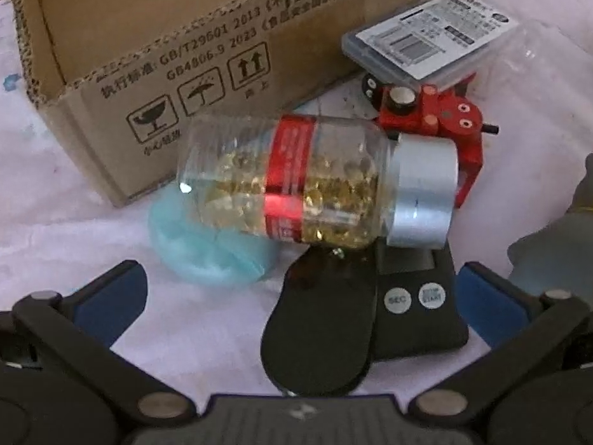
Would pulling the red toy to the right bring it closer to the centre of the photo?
no
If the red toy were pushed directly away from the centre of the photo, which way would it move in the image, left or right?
right
